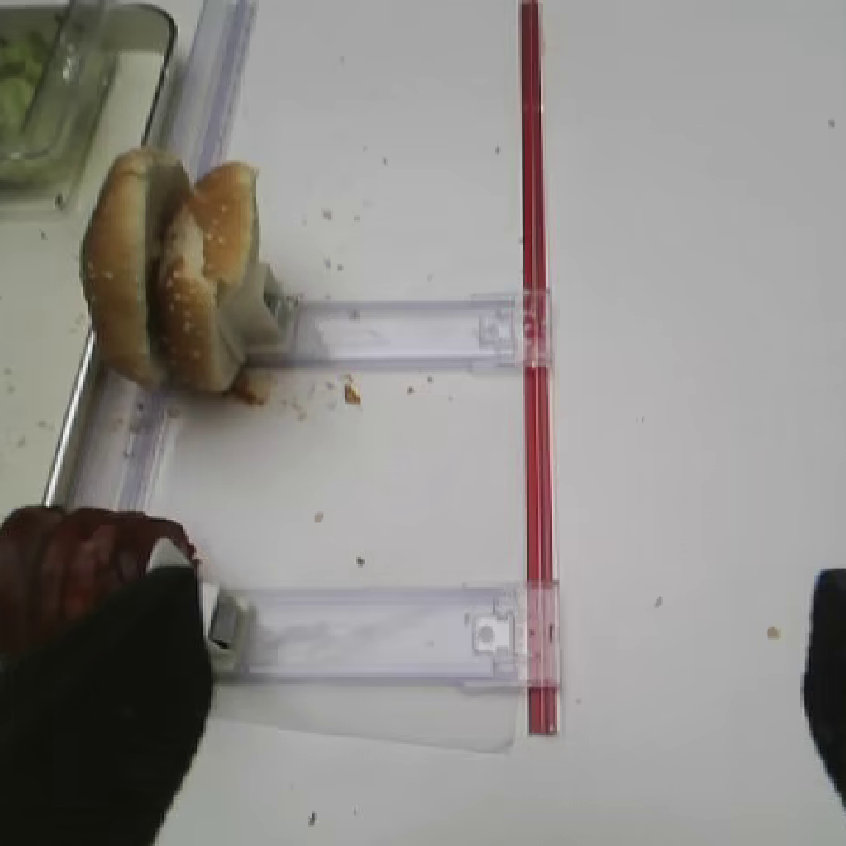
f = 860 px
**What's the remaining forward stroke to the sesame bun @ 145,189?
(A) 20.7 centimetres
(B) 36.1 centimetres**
(A)

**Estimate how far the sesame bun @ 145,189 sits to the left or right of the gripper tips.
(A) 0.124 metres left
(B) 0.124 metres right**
(A)

